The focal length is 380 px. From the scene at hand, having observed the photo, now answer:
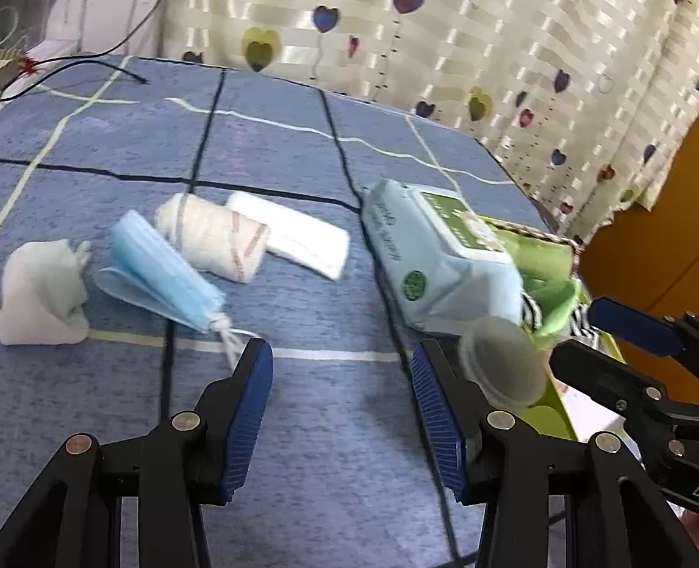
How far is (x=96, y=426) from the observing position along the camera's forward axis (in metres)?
0.160

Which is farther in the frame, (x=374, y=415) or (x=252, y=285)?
(x=252, y=285)

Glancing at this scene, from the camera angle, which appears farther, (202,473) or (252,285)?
(252,285)

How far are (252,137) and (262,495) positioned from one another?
0.361 m

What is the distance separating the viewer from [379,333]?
28.2 centimetres

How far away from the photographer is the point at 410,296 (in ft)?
0.955

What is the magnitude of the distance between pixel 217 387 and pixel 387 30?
0.705 meters

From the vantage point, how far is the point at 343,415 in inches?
8.97

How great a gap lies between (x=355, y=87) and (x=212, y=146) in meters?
0.410

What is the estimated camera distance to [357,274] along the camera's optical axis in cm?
31.1

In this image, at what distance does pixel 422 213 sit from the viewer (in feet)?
0.985

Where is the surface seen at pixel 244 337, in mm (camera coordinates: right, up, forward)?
(-67, -35, 234)

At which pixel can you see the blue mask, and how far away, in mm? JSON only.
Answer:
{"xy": [165, 280], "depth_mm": 201}

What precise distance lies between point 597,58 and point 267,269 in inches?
36.66

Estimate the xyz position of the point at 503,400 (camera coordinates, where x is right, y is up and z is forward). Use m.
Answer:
(0.095, -0.073, 0.211)

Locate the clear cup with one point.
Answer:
(503, 362)

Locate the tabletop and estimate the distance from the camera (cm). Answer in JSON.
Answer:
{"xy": [317, 429], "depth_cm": 21.5}

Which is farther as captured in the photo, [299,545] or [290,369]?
[290,369]

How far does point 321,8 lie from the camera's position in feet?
1.519

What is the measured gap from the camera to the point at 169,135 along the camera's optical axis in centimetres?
33.8
